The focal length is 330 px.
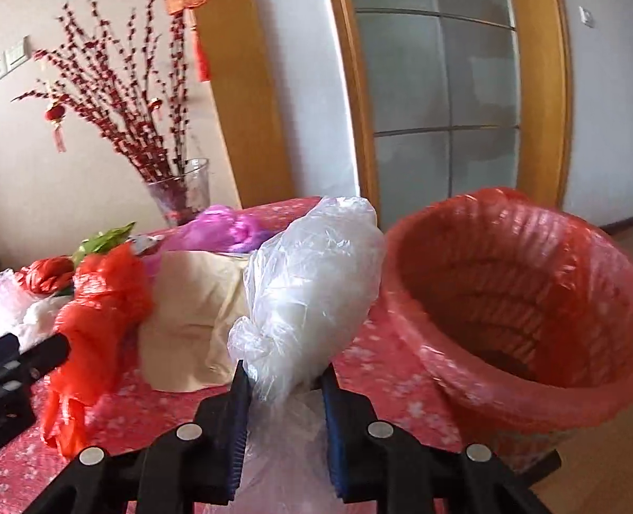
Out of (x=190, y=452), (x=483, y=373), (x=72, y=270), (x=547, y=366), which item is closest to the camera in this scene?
(x=190, y=452)

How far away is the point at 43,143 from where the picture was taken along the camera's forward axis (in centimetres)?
68.8

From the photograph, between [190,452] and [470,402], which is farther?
[470,402]

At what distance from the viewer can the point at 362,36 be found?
1.023m

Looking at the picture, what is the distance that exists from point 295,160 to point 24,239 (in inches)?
38.65

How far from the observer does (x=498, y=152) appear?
4.498ft

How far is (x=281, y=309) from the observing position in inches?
4.44

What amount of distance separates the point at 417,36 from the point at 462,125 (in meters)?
0.442

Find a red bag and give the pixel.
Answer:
(604, 382)

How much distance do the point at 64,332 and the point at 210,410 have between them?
18.2 centimetres

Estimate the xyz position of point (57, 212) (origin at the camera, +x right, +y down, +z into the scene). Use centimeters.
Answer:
(-82.7, -16.8, 80.8)

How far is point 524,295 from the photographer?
365mm

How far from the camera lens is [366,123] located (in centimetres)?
88.9

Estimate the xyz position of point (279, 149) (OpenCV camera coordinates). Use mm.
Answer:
(-97, -302, 874)

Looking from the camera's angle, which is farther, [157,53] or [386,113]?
[386,113]

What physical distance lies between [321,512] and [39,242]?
48.12 inches

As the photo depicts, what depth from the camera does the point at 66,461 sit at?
0.133m

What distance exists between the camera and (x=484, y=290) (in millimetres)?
386

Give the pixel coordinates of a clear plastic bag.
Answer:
[312, 292]
